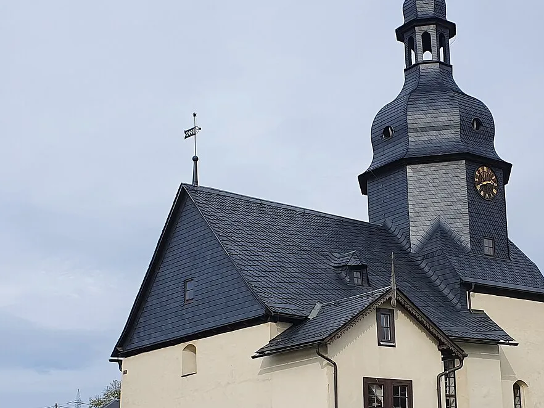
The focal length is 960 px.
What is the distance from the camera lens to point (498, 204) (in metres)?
33.5

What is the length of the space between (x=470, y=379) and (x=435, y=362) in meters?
2.86

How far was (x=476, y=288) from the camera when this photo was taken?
31.0 m

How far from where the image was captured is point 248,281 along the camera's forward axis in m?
26.3

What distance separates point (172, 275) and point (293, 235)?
4.00 meters

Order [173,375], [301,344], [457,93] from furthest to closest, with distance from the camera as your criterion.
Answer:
[457,93]
[173,375]
[301,344]

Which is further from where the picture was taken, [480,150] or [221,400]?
[480,150]

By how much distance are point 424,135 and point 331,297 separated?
28.0 ft

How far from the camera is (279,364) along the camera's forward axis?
25131 mm

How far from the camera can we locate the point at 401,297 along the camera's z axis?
2551 cm

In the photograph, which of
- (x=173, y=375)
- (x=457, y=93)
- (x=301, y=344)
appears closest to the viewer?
(x=301, y=344)

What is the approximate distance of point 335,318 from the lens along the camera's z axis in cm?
2450

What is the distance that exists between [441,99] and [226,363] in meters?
12.9

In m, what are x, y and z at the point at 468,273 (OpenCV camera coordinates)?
(6.47, 2.28, 31.01)

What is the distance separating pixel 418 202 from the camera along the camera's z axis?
33.1 metres

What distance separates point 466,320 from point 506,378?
287cm

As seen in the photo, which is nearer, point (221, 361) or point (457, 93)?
point (221, 361)

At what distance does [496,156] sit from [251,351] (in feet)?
42.0

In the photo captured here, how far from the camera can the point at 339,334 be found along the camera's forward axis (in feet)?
78.8

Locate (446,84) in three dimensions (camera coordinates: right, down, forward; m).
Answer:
(6.36, -4.35, 34.90)

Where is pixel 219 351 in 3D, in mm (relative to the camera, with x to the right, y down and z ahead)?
(-1492, 4211, 27137)

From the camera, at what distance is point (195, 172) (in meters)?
31.7
